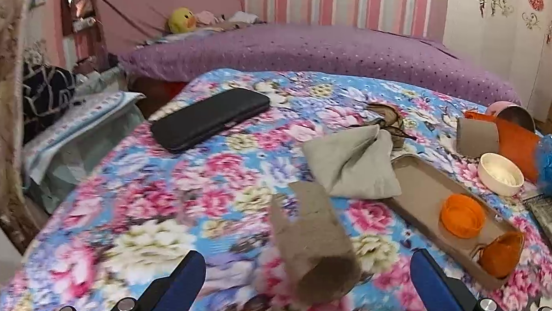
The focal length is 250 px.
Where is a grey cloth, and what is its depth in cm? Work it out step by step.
Position in the image: (351, 159)
Edge pixels: (311, 173), (391, 159)
Size in pixels = sqrt((391 - 311)^2 + (173 - 159)^2) = 81 px
Actual size: about 6.9 cm
Distance = focal length * actual size / size in pixels = 250 * 6.9 / 81 = 21.3 cm
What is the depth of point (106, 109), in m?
0.453
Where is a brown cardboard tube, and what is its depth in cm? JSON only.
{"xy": [315, 249], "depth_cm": 10.3}
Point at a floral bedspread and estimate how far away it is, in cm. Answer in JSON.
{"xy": [116, 233], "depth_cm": 14.9}
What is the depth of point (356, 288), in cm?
14.1
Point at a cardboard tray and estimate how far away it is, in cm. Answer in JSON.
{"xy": [424, 184], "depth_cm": 21.5}
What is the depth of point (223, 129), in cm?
27.5
